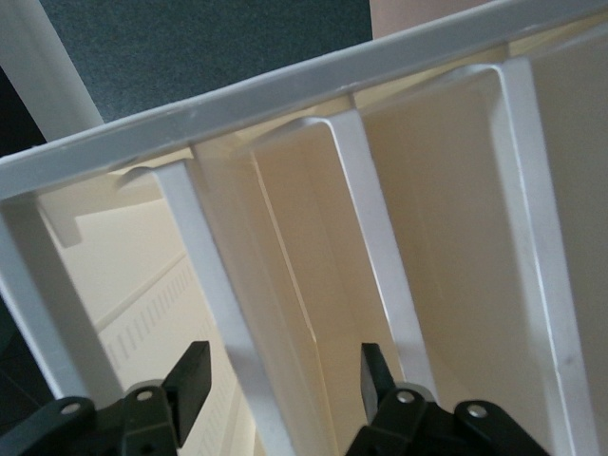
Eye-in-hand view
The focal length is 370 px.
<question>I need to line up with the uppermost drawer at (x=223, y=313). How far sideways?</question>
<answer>2.2 cm left</answer>
